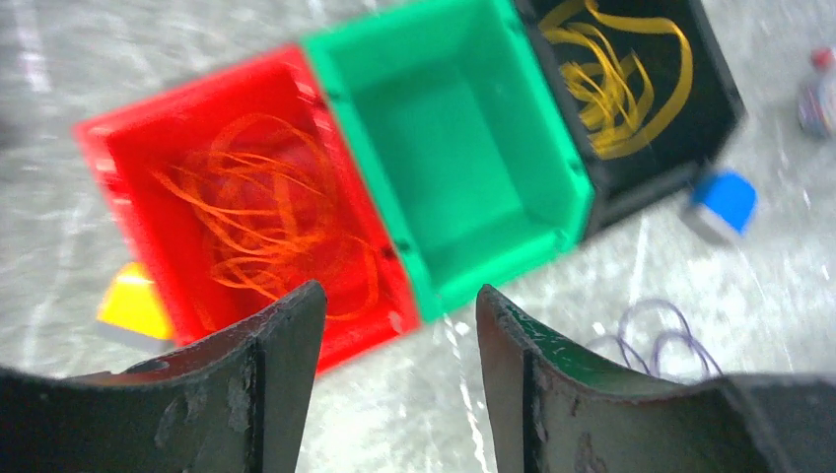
Q: The black bin near (674, 162) sits toward which compass direction, east or west, if this photo was taken with the camera level and looking north?
A: east
Q: If the small blue block near (724, 197) were pushed directly toward the centre of the photo, which way would it move in the image, left or right?
A: left
Q: Turn this picture through a full turn: is the black bin near (674, 162) then on the left or right of it?
A: right
